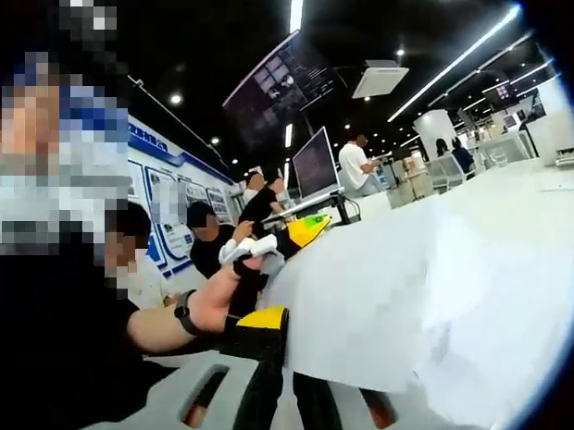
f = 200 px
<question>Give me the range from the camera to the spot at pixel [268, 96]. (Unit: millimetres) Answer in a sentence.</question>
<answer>Seen from the camera, the spot at pixel [268, 96] lies at a depth of 775 mm.</answer>
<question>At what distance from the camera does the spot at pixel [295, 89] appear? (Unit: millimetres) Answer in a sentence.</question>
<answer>Seen from the camera, the spot at pixel [295, 89] lies at a depth of 698 mm.</answer>
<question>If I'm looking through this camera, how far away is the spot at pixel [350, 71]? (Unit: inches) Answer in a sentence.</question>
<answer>The camera sees the spot at pixel [350, 71] at a depth of 95.8 in.</answer>
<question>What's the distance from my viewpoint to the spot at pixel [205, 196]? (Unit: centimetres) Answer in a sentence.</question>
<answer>The spot at pixel [205, 196] sits 331.1 cm from the camera.</answer>
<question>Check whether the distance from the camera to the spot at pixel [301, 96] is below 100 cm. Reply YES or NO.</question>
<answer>YES</answer>
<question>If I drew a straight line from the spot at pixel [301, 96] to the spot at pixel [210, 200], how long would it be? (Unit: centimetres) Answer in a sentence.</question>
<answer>The estimated distance from the spot at pixel [210, 200] to the spot at pixel [301, 96] is 319.7 cm.</answer>
